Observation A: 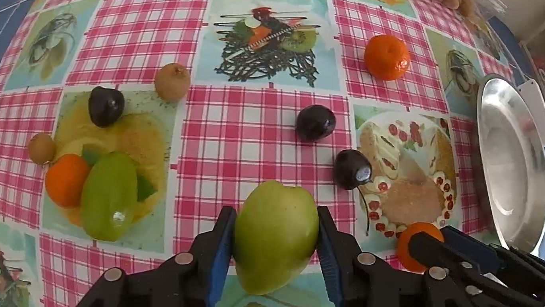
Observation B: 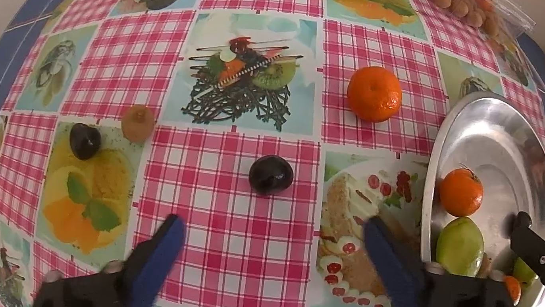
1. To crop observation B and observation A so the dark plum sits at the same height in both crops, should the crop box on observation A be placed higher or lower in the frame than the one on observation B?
higher
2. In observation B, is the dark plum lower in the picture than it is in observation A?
yes
